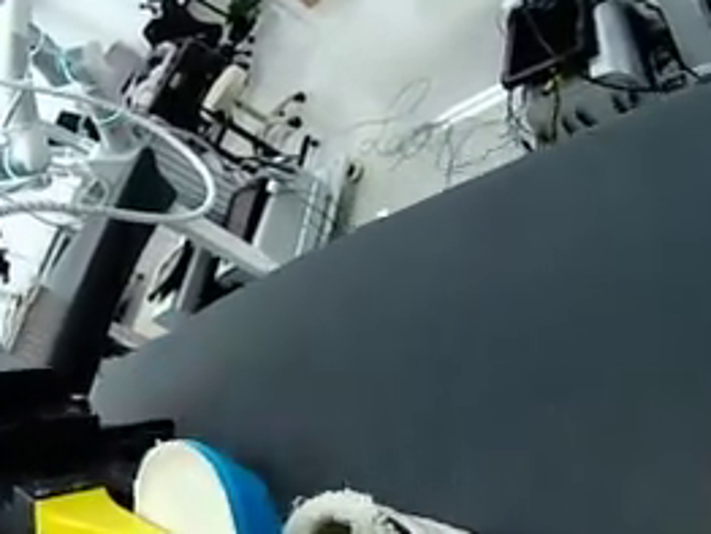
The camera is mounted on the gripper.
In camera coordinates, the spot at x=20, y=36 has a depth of 1.1 m.
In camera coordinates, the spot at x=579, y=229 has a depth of 0.2 m.
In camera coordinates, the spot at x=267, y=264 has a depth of 1.6 m.
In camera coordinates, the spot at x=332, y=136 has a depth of 2.5 m.
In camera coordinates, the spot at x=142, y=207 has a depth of 1.3 m.
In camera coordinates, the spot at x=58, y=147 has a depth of 1.8 m.
